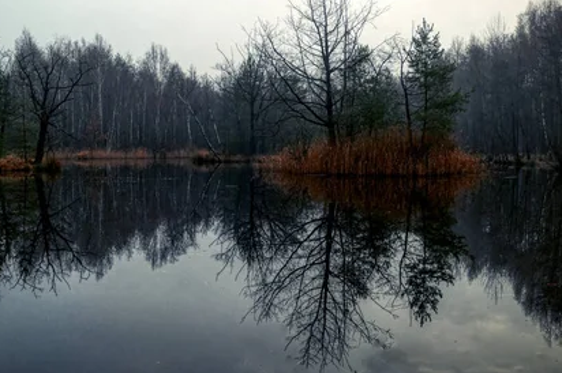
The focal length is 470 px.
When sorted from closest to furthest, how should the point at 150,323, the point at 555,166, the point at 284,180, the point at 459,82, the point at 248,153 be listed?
the point at 150,323 → the point at 284,180 → the point at 555,166 → the point at 248,153 → the point at 459,82

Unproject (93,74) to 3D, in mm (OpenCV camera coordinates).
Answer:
(-21496, -12885, 51497)

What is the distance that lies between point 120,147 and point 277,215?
42697 millimetres

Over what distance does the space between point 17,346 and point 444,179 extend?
53.7ft

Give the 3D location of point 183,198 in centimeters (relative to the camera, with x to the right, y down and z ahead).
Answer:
(-255, 30, 1212)

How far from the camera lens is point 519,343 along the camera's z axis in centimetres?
353

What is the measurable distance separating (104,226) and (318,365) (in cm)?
567

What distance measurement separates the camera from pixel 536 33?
143ft

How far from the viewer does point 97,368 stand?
2.74m

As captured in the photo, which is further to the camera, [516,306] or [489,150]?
[489,150]

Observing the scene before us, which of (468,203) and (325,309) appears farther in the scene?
(468,203)

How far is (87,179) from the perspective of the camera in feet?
58.7

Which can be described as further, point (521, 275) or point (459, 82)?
point (459, 82)

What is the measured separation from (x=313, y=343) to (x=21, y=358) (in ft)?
6.18

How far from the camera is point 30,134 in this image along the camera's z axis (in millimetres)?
23819

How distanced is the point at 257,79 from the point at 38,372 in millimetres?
36464

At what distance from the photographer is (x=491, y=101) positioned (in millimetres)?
48525

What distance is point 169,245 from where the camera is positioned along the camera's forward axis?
21.5ft

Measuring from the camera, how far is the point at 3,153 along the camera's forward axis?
900 inches

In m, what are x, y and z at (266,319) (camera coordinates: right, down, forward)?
(-0.12, 1.04, 3.79)

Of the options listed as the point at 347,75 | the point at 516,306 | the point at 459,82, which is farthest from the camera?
the point at 459,82

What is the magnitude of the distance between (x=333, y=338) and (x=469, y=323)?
1199 mm

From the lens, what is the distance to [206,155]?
3415 centimetres
